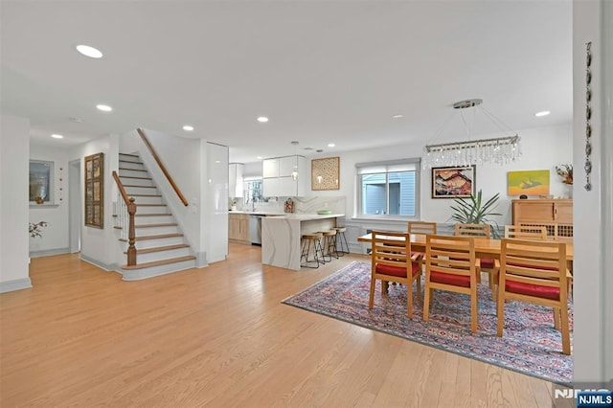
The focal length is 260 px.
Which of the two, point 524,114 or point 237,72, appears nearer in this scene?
point 237,72

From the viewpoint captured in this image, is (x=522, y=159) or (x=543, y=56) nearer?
(x=543, y=56)

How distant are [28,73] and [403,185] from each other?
5.88 meters

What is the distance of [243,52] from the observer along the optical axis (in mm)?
2045

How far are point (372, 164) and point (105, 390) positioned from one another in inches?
222

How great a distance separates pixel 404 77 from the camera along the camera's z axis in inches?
98.1

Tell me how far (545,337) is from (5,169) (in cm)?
675

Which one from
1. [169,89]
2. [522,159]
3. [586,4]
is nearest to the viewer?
[586,4]

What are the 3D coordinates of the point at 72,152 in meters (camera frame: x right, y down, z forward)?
(-5.42, -1.19, 6.01)

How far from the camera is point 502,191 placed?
4691mm

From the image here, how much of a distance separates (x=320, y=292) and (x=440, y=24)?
10.3 ft

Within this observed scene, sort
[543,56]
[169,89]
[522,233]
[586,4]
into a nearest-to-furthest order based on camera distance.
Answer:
[586,4], [543,56], [169,89], [522,233]

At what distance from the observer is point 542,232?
322 cm

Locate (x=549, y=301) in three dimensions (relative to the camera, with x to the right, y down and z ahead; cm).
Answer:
(208, 83, 222)

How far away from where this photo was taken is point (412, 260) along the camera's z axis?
120 inches

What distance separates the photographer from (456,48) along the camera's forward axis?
6.60 feet

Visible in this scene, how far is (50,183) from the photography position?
5828 mm

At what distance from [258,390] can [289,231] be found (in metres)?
3.28

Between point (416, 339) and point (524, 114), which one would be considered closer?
point (416, 339)

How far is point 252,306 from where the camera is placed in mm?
3129

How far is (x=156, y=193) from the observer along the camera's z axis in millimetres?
5977

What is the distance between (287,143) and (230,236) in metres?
4.03

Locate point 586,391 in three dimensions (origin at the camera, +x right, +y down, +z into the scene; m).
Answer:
(1.01, 0.68, 0.94)
